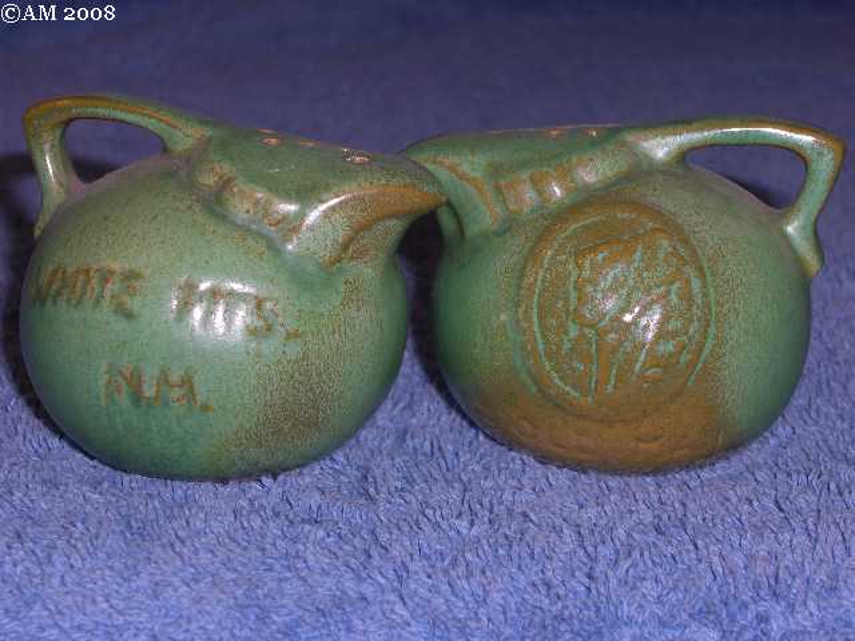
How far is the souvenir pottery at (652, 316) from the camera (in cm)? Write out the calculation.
Edge pixels: (406, 156), (843, 156)
True size ≈ 6.9 cm
Size in pixels = 843 - 406 = 437 px
Focal length ≈ 2290 px
Distance from the camera = focal length * true size / size in pixels = 2290 * 6.9 / 437 = 36.2 cm
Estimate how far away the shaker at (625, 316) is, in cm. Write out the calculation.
Edge pixels: (406, 156), (843, 156)
True size ≈ 6.9 cm
Size in pixels = 843 - 406 = 437 px
Distance from the camera = focal length * true size / size in pixels = 2290 * 6.9 / 437 = 36.2 cm
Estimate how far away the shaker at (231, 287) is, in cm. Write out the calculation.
Edge pixels: (18, 309), (408, 309)
True size ≈ 6.0 cm
Size in pixels = 408 - 18 = 390 px
Distance from the camera = focal length * true size / size in pixels = 2290 * 6.0 / 390 = 35.2 cm
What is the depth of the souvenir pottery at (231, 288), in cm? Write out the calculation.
Edge pixels: (21, 296), (407, 296)
True size ≈ 5.9 cm
Size in pixels = 407 - 21 = 386 px
Distance from the camera = focal length * true size / size in pixels = 2290 * 5.9 / 386 = 35.0 cm
